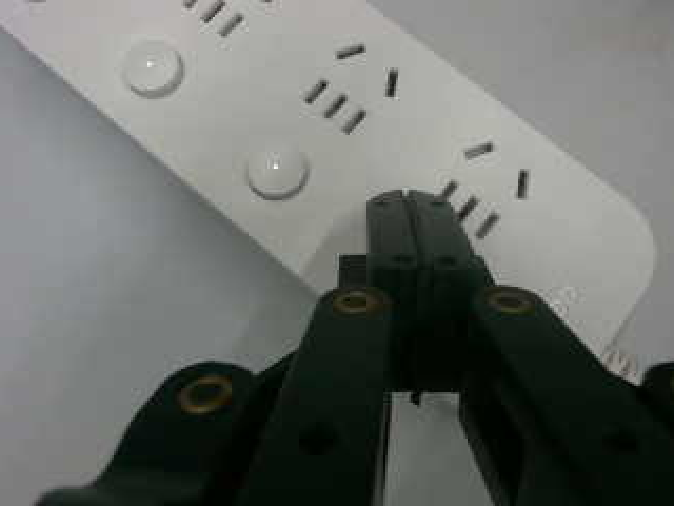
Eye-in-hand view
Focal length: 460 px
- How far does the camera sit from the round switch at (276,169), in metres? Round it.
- It's 0.11 m away.
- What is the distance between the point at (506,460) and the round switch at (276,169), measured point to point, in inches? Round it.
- About 3 in apart.
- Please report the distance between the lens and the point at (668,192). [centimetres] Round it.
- It's about 14 cm away.
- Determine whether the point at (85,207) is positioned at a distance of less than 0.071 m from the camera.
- no
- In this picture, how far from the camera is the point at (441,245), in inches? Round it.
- I'd estimate 3 in.
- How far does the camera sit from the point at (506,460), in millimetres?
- About 66 mm.
